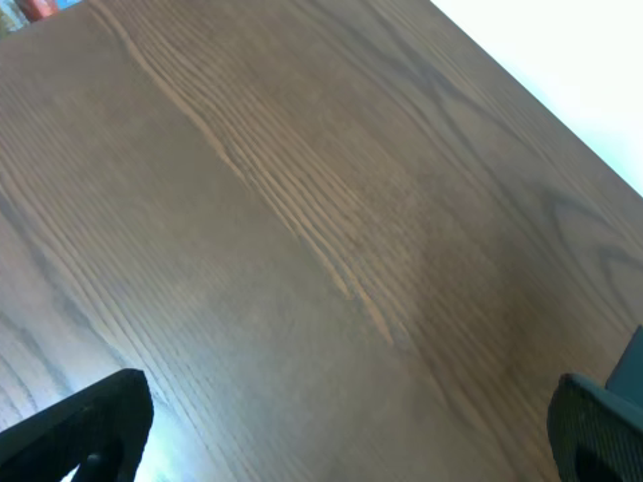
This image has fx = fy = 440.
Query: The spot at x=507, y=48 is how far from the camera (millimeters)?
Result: Depth: 530 millimeters.
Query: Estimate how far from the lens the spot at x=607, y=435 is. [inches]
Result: The depth is 2.8 inches.
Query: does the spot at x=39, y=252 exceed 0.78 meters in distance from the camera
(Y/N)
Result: N.
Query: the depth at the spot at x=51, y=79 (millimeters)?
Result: 473 millimeters from the camera.
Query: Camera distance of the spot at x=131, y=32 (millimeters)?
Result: Roughly 503 millimeters.
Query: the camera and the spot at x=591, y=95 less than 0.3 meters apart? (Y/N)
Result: N.
